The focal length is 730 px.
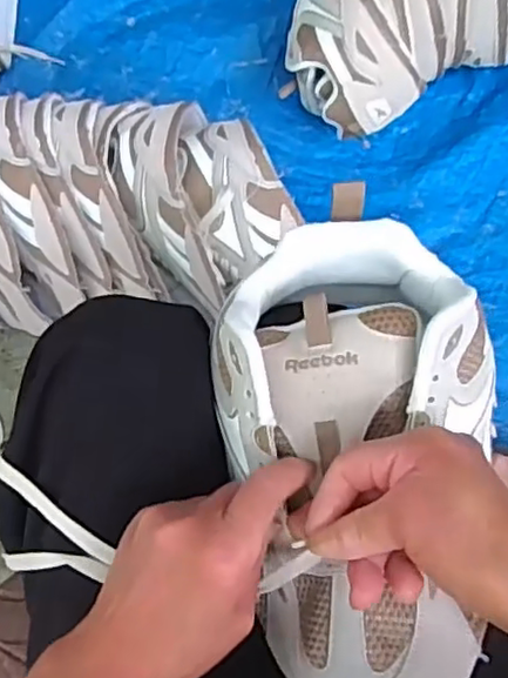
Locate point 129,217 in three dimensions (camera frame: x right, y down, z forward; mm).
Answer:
(-114, -108, 673)

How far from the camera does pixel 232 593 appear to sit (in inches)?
11.63

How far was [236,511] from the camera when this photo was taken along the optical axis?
0.999 ft

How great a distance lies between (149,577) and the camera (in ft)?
0.96

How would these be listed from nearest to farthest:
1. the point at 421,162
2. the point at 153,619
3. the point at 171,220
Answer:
the point at 153,619
the point at 171,220
the point at 421,162

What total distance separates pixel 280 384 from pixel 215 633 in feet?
0.39

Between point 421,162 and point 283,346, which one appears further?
point 421,162

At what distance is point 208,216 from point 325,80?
0.19 meters

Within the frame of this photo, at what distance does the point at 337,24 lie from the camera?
0.68 m

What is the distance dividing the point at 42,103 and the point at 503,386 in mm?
512

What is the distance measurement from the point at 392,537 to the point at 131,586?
0.356 ft

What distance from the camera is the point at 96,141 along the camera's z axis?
661 mm

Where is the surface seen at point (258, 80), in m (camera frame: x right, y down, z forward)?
(0.003, -0.278, 0.822)

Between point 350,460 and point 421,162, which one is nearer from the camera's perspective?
point 350,460

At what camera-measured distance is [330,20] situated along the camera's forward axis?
680mm

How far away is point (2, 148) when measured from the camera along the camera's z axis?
26.07 inches

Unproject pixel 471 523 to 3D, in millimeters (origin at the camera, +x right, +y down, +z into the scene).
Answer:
(81, 70, 276)

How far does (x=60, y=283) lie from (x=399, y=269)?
0.39 meters

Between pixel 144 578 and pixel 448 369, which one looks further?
pixel 448 369

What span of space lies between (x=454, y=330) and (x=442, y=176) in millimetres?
467

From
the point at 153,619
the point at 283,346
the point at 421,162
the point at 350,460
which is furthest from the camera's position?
the point at 421,162

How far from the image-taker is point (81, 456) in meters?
0.34

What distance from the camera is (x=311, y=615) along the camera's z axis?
0.35 m
